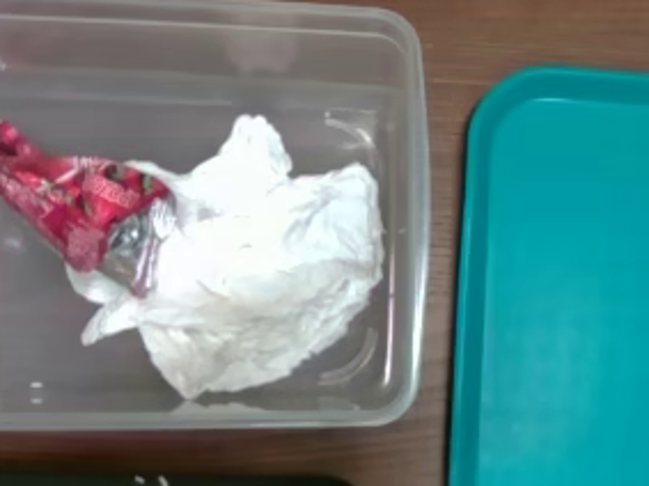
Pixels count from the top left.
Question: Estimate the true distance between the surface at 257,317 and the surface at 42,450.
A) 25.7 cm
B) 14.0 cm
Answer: B

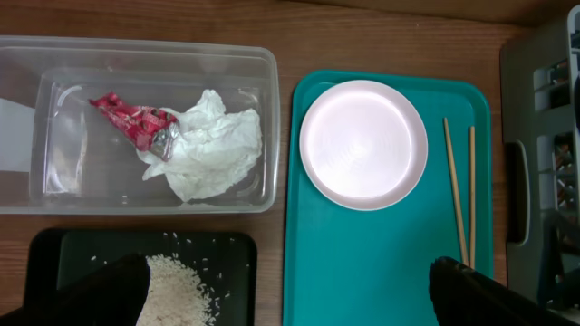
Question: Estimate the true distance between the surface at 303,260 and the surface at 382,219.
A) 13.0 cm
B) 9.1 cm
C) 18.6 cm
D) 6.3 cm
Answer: A

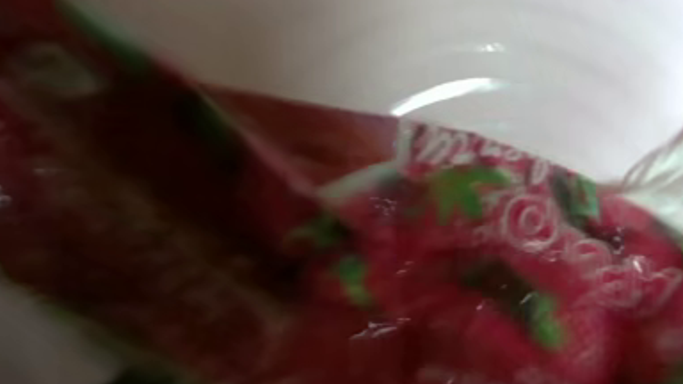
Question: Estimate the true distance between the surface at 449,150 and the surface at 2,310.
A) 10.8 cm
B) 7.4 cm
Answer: B

